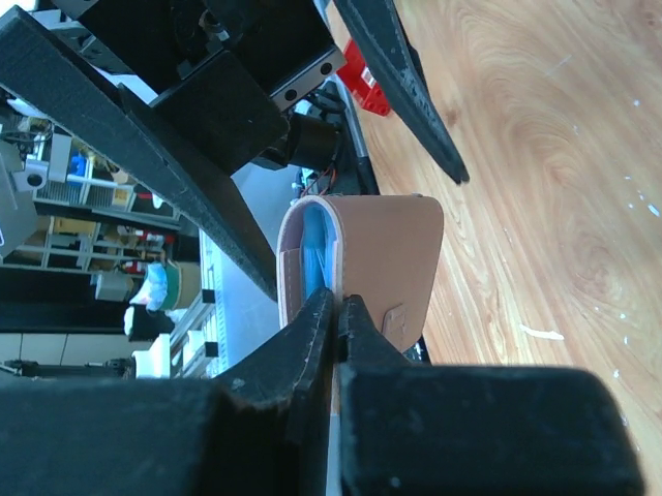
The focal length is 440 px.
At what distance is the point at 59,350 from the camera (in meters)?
3.920

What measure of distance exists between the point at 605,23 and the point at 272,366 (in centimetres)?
33.2

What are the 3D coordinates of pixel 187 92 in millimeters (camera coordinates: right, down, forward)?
(-56, -61, 177)

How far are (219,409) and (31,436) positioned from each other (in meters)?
0.014

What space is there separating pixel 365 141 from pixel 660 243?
0.338 m

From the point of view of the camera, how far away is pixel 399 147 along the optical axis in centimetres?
46.3

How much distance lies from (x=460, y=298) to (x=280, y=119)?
0.236 metres

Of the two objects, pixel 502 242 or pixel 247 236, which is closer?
pixel 247 236

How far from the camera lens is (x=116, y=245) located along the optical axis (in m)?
4.644

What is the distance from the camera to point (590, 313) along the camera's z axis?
0.275 meters

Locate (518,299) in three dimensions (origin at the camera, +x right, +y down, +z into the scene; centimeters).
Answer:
(13.9, 3.8, 32.1)

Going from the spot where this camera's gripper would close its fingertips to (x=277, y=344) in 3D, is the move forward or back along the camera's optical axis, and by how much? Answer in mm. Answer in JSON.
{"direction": "back", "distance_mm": 51}

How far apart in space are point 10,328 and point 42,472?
15.057 feet

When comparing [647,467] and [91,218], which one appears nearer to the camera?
[647,467]

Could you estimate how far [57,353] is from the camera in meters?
3.908

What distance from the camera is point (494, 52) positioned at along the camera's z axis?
0.367 m

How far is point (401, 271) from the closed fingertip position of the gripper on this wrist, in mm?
37

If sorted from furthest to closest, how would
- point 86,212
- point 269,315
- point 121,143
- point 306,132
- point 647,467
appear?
point 86,212, point 269,315, point 306,132, point 647,467, point 121,143

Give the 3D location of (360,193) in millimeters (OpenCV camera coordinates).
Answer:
(34, -62, 503)

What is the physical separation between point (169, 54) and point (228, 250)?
0.081 meters

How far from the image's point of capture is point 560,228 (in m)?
0.299

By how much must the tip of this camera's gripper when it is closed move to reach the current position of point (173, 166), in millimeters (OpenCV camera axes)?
(-57, -45, 5)

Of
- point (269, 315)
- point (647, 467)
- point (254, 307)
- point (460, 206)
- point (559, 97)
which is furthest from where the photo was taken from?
point (254, 307)

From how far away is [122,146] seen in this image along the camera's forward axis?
0.497 feet

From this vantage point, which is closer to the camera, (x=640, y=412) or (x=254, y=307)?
(x=640, y=412)

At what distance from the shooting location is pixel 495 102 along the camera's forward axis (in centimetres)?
36.1

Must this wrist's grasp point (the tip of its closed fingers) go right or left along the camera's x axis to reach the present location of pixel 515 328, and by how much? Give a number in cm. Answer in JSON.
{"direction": "right", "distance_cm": 13.4}
